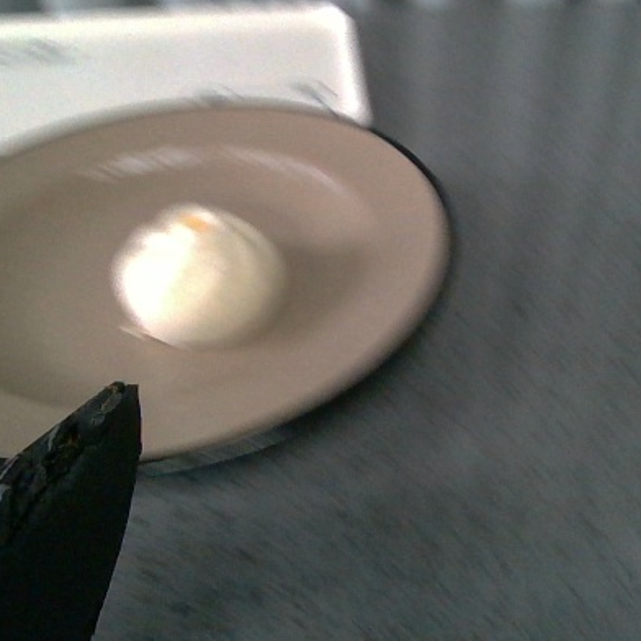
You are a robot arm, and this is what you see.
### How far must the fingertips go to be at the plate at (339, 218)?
roughly 178 millimetres

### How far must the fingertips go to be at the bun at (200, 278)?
roughly 129 millimetres

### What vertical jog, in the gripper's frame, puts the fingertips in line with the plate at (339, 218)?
down by 53 millimetres

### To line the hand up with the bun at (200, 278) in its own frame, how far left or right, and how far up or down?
left by 54 millimetres and down by 45 millimetres

